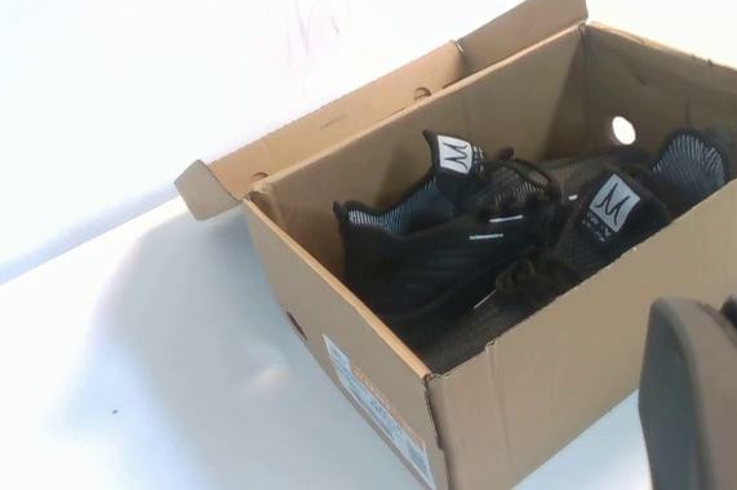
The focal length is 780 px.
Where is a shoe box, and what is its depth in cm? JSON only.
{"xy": [540, 83], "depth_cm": 62.7}
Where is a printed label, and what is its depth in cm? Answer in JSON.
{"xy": [354, 381], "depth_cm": 47.6}
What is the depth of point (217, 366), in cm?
57.2
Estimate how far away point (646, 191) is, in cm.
45.0
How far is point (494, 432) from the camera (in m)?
0.411
